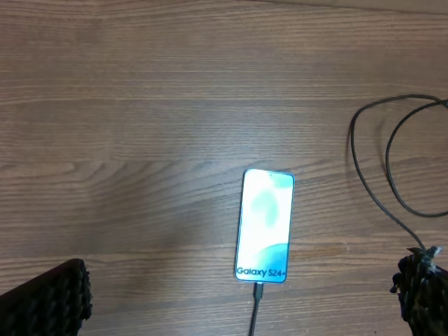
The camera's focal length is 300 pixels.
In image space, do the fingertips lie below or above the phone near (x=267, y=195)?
Below.

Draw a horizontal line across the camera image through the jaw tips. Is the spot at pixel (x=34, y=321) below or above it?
Below.

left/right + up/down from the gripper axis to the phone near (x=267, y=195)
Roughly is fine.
Right: 5 cm, down: 16 cm.

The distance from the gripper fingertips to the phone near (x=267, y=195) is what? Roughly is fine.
Approximately 35 cm.

